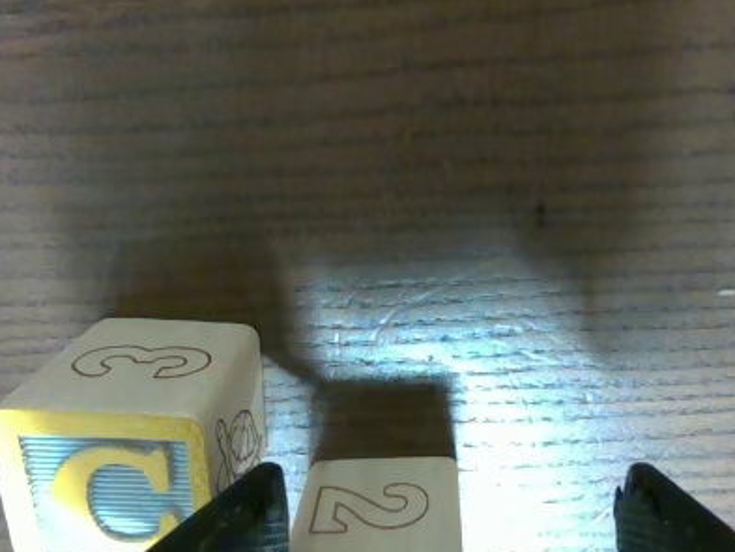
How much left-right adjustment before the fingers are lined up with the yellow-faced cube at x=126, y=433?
left 0.043 meters

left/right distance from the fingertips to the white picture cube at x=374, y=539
left 0.011 meters

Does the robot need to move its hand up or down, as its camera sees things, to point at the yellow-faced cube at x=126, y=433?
up

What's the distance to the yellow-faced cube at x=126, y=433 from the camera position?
0.083 meters

